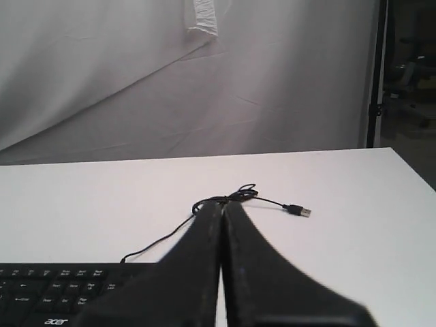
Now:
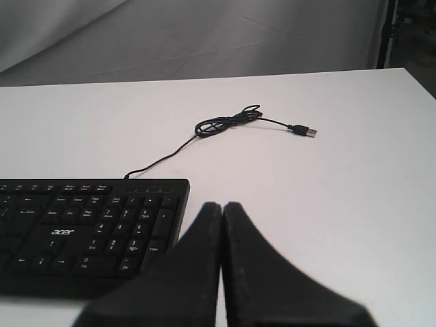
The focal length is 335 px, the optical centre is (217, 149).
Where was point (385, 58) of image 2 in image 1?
[374, 136]
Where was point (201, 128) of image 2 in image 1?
[198, 207]
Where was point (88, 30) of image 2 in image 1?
[94, 109]
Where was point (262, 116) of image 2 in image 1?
[258, 195]
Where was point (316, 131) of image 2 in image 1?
[310, 211]
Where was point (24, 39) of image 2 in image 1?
[33, 118]
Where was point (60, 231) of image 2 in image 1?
[54, 321]
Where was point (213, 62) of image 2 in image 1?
[211, 137]
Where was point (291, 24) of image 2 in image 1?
[284, 103]
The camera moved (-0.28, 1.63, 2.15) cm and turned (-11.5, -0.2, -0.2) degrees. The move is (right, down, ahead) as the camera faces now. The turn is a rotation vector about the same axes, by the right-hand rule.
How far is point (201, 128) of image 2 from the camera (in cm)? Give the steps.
Same point in image 1: (198, 207)
Lens distortion: small
Without the rotation = (198, 207) rotated by (11.5, 0.2, 0.2) degrees = (199, 139)
Shift in y = 139 - 128 = 11 px
Pixels from centre = 139 - 149 = -10 px
Depth = (focal length * move down - pixels from centre * move ahead) / shift = (335 * 1.63 - (-10) * 2.15) / 11 = (546.05 - (-21.5)) / 11 = 567.55 / 11 = 51.6 cm
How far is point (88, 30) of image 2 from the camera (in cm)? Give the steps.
Same point in image 1: (94, 109)
Lens distortion: small
Without the rotation = (94, 109) rotated by (11.5, 0.2, 0.2) degrees = (90, 38)
Shift in y = 38 - 30 = 8 px, too small to triangulate
Estimated depth ~ 110.4 cm
